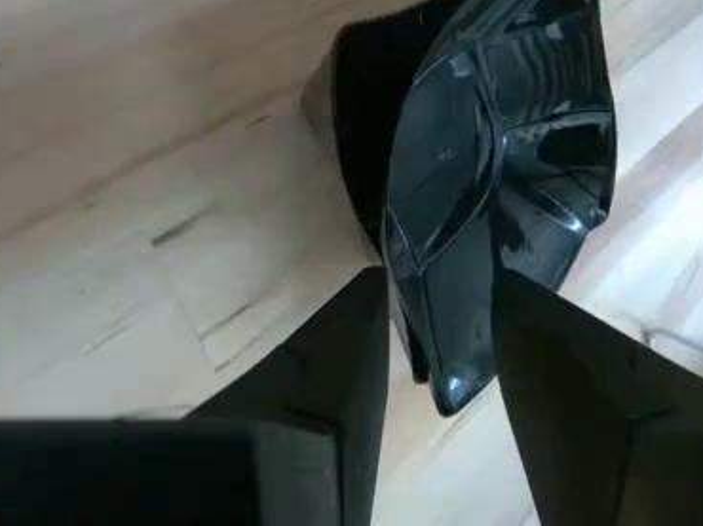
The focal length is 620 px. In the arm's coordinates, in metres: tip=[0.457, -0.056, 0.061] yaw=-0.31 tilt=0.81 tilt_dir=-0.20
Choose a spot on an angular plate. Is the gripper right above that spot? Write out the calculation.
Angular plate: at (508, 149)
Where the gripper would land: (266, 222)
Offset right in the image: about 0.038 m
Offset up in the image: about 0.018 m
Image right, in the arm's axes = (cos(yaw), sin(yaw)) = (cos(-0.31), sin(-0.31)) = (0.952, -0.305)
Image up, in the arm's axes = (-sin(yaw), cos(yaw)) = (0.305, 0.952)
Move = offset right * image right + offset up * image up = 0.038 * (0.952, -0.305) + 0.018 * (0.305, 0.952) = (0.042, 0.006) m
Target = tip + move = (0.457, -0.056) + (0.042, 0.006) = (0.499, -0.050) m
Length of the move = sqrt(0.042^2 + 0.006^2) = 0.042 m
Lined up (within 0.02 m)? 0.042 >= 0.02, so no
